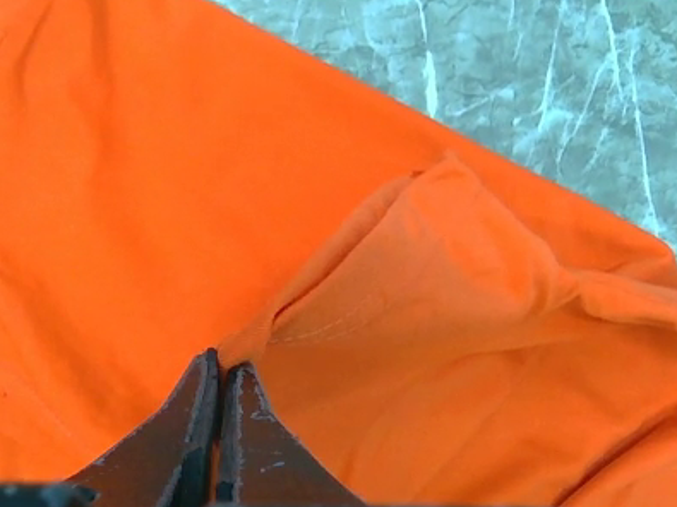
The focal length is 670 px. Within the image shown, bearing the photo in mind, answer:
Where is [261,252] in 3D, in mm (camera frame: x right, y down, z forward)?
(-38, 0, 322)

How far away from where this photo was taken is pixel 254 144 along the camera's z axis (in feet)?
1.064

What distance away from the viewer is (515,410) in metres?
0.329

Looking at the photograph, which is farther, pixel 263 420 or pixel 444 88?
pixel 444 88

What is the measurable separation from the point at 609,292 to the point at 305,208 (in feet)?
0.460

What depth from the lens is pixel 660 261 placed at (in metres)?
0.355

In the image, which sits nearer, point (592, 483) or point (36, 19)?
point (36, 19)

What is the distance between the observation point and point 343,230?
267 millimetres

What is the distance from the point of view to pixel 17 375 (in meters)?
0.291

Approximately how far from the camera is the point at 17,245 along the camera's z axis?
0.294 meters

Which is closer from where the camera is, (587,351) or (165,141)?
(165,141)

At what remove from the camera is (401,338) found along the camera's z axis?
0.279 m

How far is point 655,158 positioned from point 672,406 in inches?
5.02

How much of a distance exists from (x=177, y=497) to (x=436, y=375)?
237mm

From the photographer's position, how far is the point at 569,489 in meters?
0.343

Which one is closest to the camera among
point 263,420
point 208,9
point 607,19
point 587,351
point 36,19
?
point 263,420

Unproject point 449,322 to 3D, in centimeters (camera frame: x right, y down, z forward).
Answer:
(4.5, 2.9, 28.4)

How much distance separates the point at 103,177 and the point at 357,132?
0.124 m

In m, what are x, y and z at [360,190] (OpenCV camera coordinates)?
(0.010, -0.030, 0.334)

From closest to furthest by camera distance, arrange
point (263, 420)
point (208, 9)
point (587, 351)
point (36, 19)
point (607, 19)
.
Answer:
1. point (263, 420)
2. point (36, 19)
3. point (208, 9)
4. point (587, 351)
5. point (607, 19)

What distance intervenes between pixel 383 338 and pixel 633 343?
148 millimetres

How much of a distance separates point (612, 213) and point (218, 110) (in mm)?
204

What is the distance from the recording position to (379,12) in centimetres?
34.2
